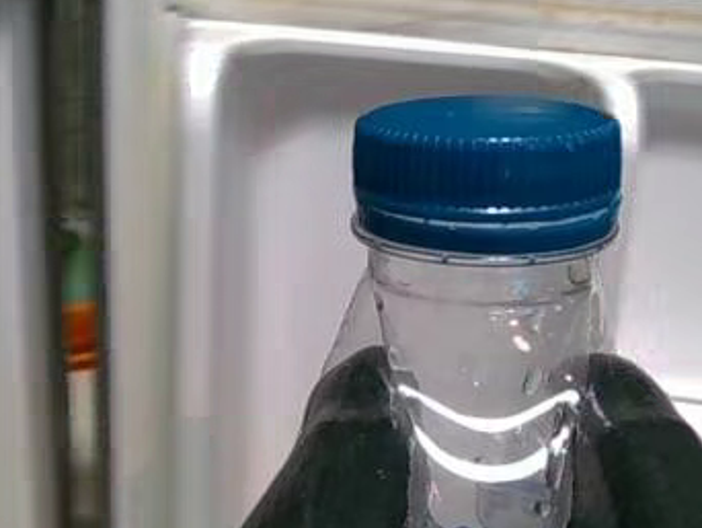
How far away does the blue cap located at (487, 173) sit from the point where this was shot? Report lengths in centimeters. 7.5
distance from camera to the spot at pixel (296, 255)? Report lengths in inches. 13.2
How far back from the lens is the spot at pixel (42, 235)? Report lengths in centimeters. 34.9
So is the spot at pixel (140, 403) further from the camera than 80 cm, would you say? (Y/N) N
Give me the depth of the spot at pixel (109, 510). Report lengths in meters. 0.365
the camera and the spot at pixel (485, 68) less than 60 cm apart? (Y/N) Y
